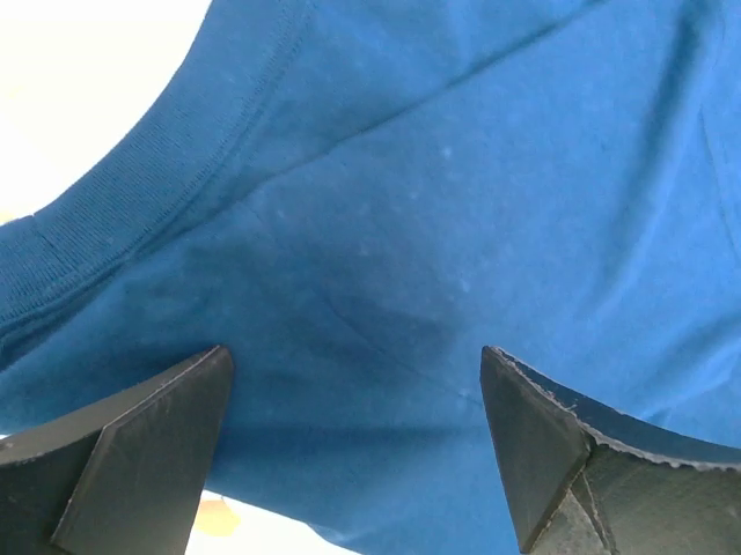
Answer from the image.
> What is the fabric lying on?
A white surface.
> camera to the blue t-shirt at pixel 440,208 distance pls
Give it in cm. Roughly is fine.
16 cm
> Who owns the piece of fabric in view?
Can't tell from the photo.
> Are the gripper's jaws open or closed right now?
Open.
